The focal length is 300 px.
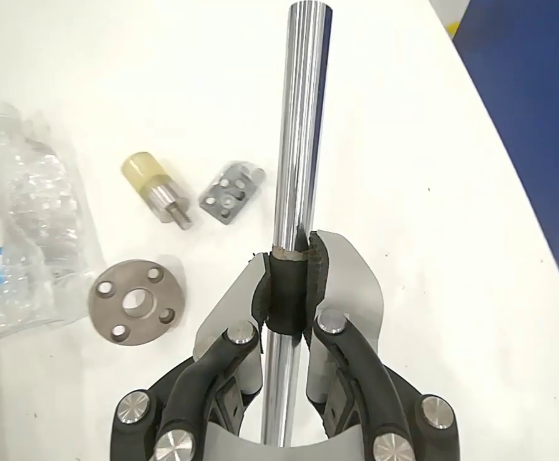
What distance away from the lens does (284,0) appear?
22.7cm

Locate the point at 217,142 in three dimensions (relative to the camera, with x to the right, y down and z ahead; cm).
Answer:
(-4.8, -6.2, 22.3)

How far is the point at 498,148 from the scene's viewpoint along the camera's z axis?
18.3 cm

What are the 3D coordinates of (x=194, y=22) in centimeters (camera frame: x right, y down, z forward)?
(-6.7, -15.9, 24.0)

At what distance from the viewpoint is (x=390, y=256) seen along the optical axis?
188 mm

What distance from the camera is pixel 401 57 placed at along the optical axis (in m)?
0.203

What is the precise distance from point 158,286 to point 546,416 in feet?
0.854

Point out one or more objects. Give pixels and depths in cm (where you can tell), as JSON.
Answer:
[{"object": "round steel flange", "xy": [137, 301], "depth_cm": 20.0}, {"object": "yellow-capped threaded stud", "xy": [155, 186], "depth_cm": 20.8}, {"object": "polished steel rod", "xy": [306, 115], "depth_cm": 10.6}, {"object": "small perforated bracket", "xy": [231, 194], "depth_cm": 20.8}, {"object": "clear plastic bottle", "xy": [8, 222]}]

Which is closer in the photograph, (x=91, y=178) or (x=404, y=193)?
(x=404, y=193)

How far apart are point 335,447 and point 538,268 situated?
0.184 meters

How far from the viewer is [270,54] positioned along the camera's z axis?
0.223 m

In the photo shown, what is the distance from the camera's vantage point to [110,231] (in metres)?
0.235

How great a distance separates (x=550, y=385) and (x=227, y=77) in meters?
0.299

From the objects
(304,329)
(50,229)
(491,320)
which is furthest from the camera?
(50,229)

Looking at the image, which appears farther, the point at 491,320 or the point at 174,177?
the point at 174,177

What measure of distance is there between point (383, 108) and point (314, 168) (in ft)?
0.398

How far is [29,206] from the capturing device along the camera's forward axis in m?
0.217

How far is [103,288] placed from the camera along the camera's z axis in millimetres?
188
